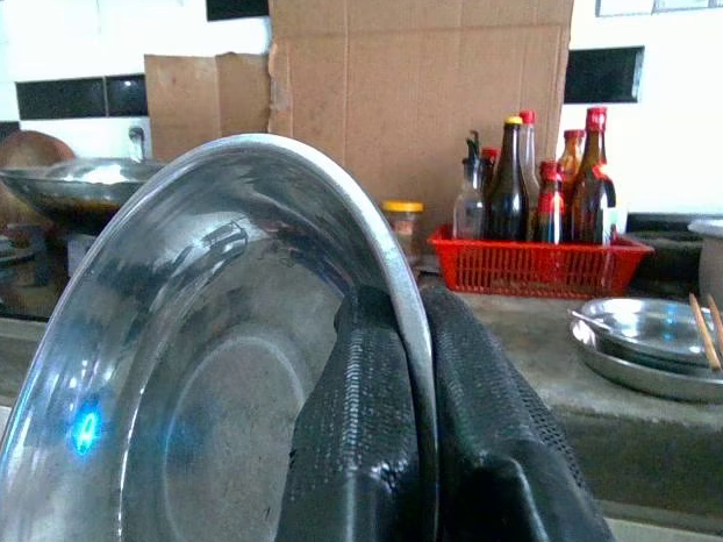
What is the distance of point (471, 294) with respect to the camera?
2.291ft

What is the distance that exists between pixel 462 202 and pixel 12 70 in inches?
46.61

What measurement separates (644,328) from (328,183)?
1.588 ft

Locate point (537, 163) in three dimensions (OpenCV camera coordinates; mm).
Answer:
(318, -194, 840)

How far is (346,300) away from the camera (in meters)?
0.09

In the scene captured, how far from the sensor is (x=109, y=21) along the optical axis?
3.472 ft

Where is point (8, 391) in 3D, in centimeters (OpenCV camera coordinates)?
(-39.9, 13.6, 53.1)

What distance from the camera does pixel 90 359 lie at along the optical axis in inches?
6.61

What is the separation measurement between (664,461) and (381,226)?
1.247ft

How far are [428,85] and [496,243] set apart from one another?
37.0 cm

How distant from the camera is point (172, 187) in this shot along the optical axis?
0.14m

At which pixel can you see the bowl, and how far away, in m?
[188, 420], 0.164 m

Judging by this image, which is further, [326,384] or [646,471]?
[646,471]

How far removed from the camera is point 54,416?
0.532 ft

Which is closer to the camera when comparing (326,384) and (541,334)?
(326,384)

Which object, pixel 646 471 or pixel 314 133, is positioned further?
pixel 314 133

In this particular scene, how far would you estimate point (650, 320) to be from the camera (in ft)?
1.56

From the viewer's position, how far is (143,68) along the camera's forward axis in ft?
3.44
